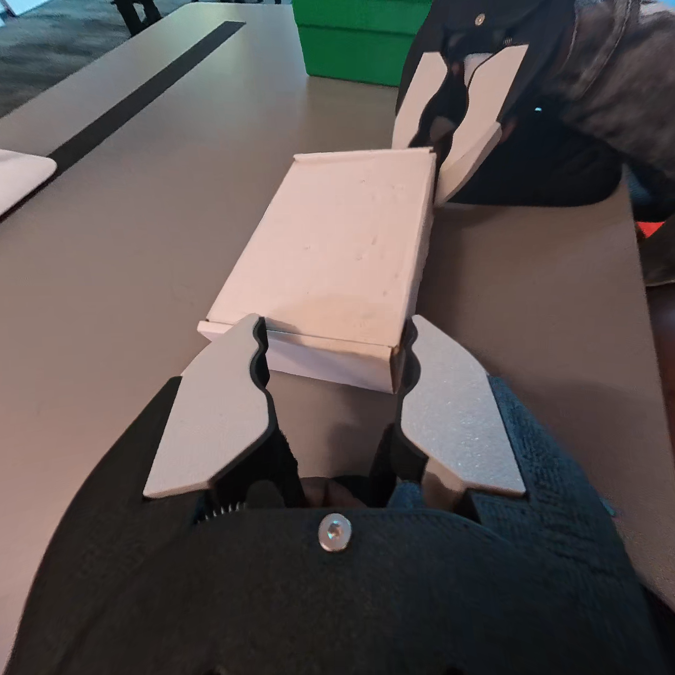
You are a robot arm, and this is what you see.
Q: I want the one farther from the camera, the white mailer box located at (328, 248) or the grey counter located at (146, 255).
A: the grey counter
Q: I want the one farther from the camera, the green box located at (350, 51) or the surface at (19, 572).
A: the green box located at (350, 51)
Q: I want the one farther from the camera, the dark strip located at (139, 95) or the surface at (85, 413).
A: the dark strip located at (139, 95)
Q: I want the one farther from the camera, the surface at (352, 470) or the surface at (494, 458).
A: the surface at (352, 470)
Q: I want the one farther from the camera, the surface at (283, 149) or the surface at (19, 269).
A: the surface at (283, 149)
Q: Tell me the distance from the viewpoint to the surface at (636, 327). Give it in cm. Don't use digits.
A: nineteen centimetres
Q: Not the pixel distance, the real one: how far is the surface at (352, 470) from the white mailer box located at (328, 248), in cm? Don't use digits.
A: thirteen centimetres
Q: Can you measure the green box located at (350, 51) to the dark strip located at (139, 95), in cm? Don't use digits.
A: thirty centimetres
